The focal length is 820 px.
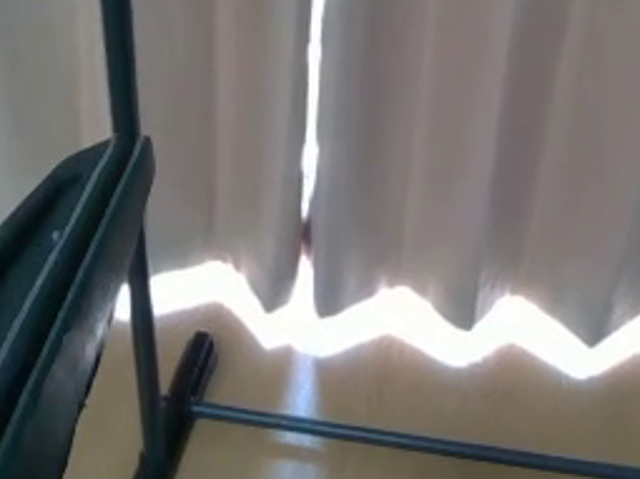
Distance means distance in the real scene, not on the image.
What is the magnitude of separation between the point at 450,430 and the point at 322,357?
188 millimetres

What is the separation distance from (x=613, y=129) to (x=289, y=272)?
1.532 feet

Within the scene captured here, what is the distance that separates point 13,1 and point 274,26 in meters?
0.320

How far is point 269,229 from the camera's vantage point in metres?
1.122

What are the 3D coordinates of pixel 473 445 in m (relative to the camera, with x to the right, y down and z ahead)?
(0.178, 0.237, 0.951)

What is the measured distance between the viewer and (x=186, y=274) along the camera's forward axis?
3.773 ft

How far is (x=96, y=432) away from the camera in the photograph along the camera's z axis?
0.948 m

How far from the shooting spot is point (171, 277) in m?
1.150

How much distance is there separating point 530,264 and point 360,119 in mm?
308

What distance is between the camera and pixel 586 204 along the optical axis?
102.7 centimetres

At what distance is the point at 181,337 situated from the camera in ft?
3.537

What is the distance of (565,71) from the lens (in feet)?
3.054

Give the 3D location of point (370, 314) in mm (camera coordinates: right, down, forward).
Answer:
(70, 101, 1127)

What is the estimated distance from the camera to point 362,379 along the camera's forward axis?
3.393ft

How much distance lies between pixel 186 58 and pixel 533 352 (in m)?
0.585

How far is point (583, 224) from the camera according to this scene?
1.045 m

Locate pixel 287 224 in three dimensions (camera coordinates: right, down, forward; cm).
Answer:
(-4.2, -2.2, 111.8)

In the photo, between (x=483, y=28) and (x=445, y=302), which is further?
(x=445, y=302)

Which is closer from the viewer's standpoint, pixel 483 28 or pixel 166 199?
pixel 483 28

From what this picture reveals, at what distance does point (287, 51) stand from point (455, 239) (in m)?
0.337
